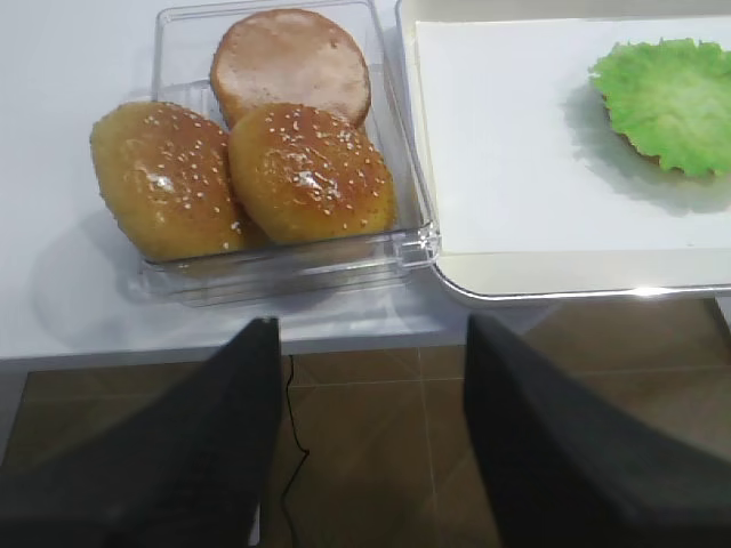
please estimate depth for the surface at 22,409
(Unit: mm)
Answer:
1058
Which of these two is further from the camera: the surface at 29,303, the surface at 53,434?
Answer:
surface at 53,434
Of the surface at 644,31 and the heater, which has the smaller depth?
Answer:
Not in the image
